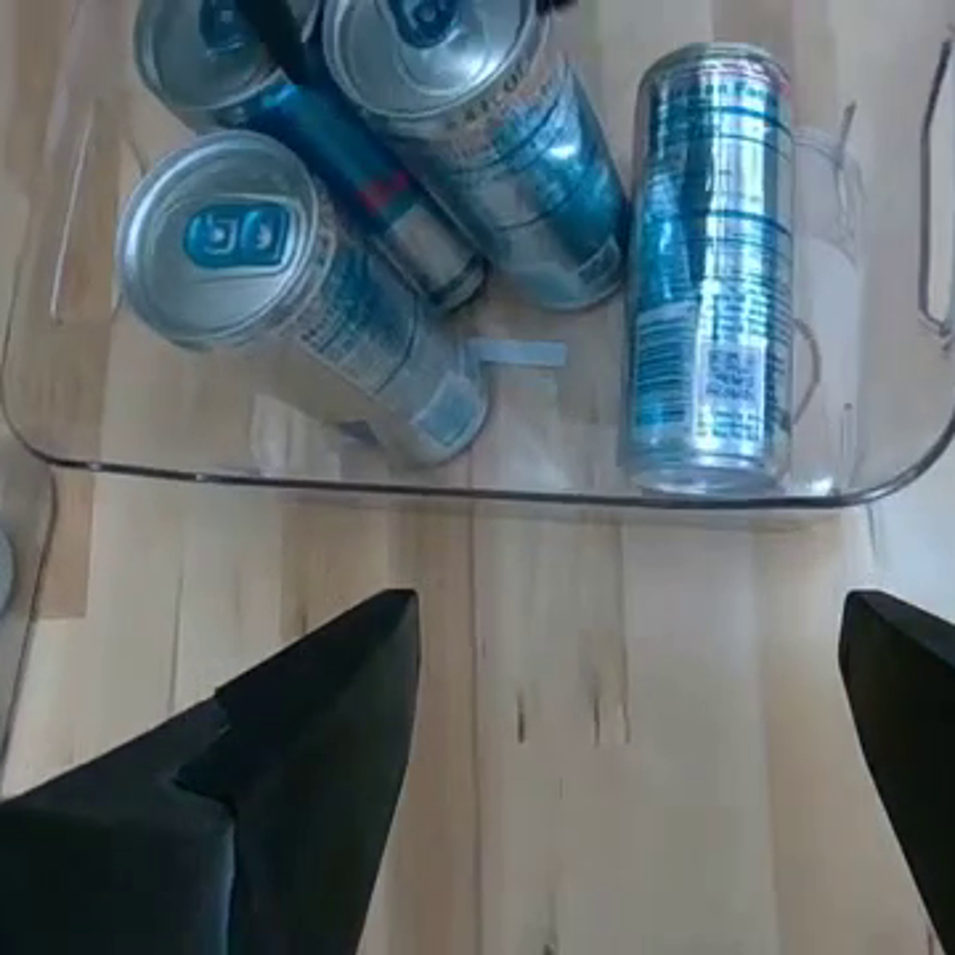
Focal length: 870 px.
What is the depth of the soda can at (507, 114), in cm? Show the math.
Real size ~ 4.6 cm
Edges: (427, 186), (567, 63)
Size in pixels = sqrt((567 - 427)**2 + (186 - 63)**2) = 186 px
Depth = focal length * real size / size in pixels = 870 * 4.6 / 186 = 21.5 cm
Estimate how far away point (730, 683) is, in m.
0.285
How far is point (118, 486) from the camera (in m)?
0.354
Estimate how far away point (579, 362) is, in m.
0.319
